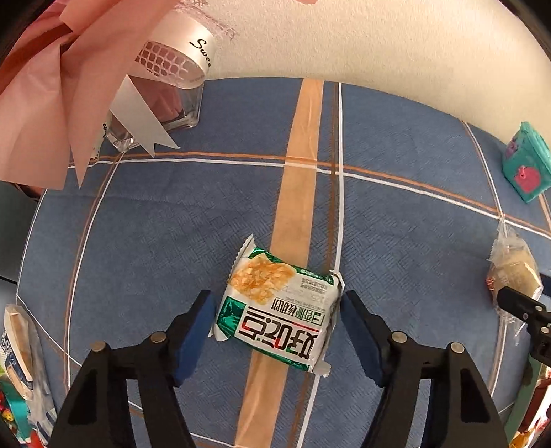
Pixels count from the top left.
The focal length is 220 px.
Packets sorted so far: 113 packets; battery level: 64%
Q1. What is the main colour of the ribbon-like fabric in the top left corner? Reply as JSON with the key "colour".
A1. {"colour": "pink"}

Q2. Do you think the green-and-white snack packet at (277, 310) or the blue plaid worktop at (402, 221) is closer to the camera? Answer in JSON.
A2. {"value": "green-and-white snack packet"}

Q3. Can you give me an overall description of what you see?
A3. A small printed packet lies on a dark blue surface with orange, brown and white stripes, with black gripper fingers on either side of it. Pink fabric hangs over a clear container with a white top in the upper left. More wrapped items and a teal box sit around the edges.

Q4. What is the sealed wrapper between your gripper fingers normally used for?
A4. Holding a snack and keeping it fresh

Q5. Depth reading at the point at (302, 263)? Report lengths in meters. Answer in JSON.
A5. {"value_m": 0.141}

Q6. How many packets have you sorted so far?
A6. I have sorted 113 packets so far.

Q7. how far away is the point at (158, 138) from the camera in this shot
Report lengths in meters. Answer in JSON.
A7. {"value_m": 0.155}

